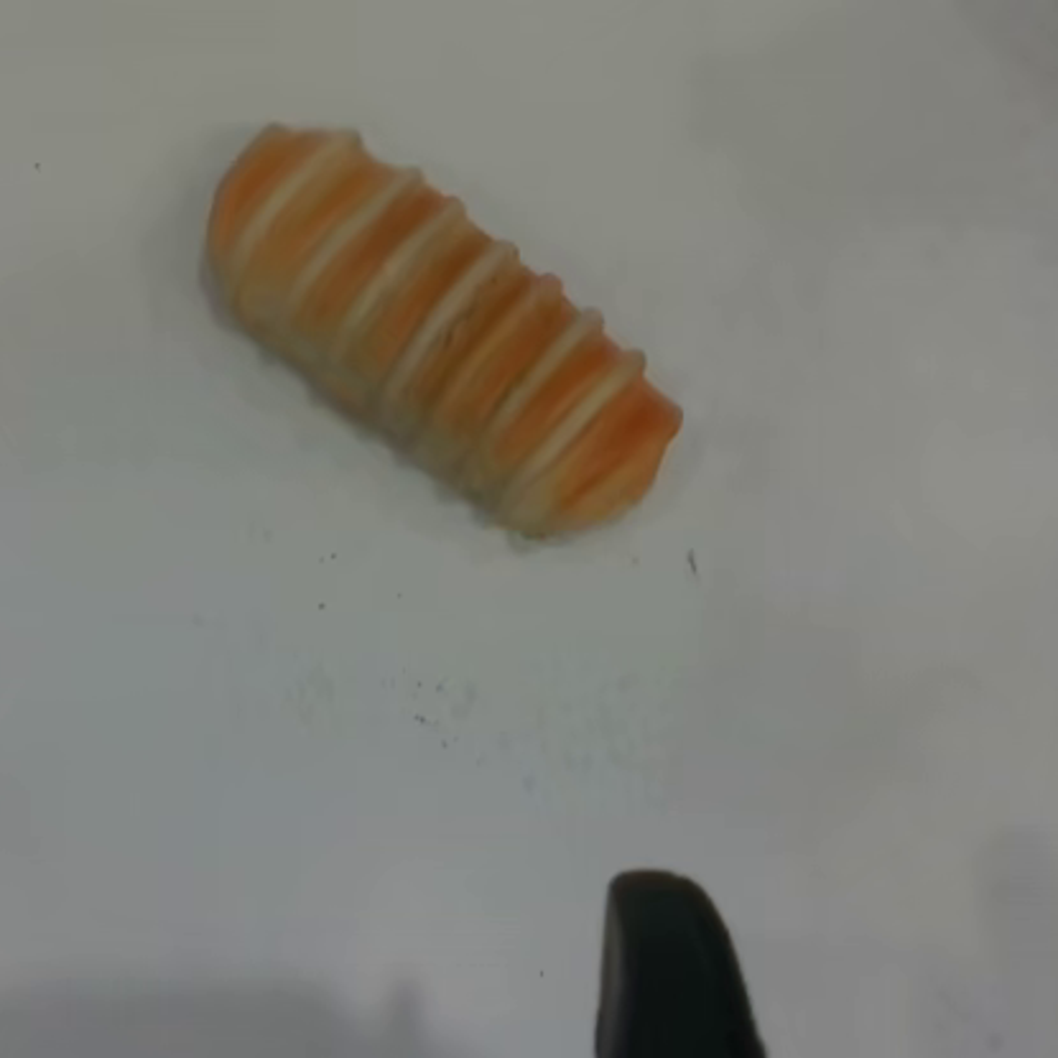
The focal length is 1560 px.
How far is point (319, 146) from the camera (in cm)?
43.1
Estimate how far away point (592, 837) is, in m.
0.428
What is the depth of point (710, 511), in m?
0.453
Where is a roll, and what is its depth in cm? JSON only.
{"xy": [439, 330], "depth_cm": 41.2}
